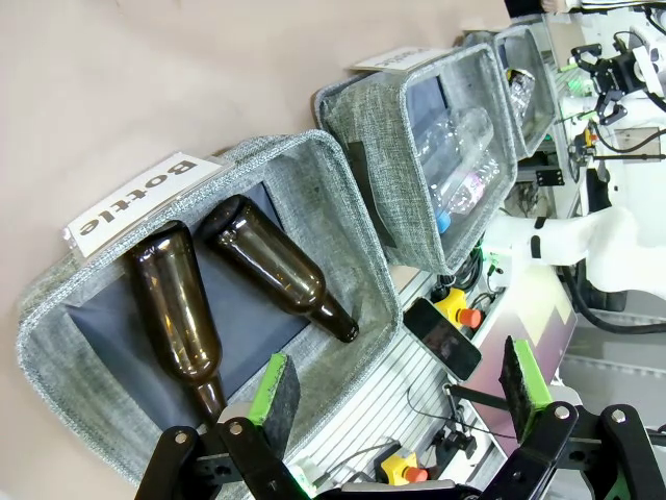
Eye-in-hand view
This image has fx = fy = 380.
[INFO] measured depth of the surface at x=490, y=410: 32.3 in
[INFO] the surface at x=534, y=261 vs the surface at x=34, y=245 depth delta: 23.3 in
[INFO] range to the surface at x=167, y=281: 9.8 in
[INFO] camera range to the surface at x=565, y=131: 59.9 in
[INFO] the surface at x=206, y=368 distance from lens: 10.9 in
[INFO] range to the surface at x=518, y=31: 23.9 in
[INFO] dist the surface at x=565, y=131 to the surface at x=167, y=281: 74.2 in
